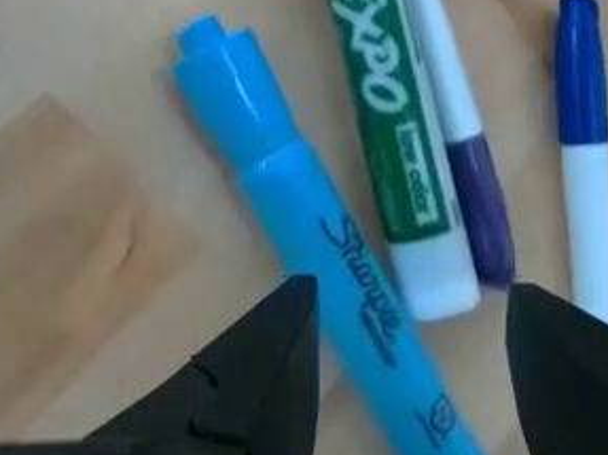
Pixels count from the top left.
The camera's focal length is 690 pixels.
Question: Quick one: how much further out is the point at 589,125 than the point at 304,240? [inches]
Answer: 1.1 inches

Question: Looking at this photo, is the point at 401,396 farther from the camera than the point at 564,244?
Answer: no

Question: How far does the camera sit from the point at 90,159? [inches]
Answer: 5.4 inches

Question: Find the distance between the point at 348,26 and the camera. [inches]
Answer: 5.4 inches

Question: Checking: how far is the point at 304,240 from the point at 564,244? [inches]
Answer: 3.1 inches

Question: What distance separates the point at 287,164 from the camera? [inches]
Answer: 5.3 inches

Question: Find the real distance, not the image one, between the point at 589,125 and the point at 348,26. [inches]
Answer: 2.7 inches

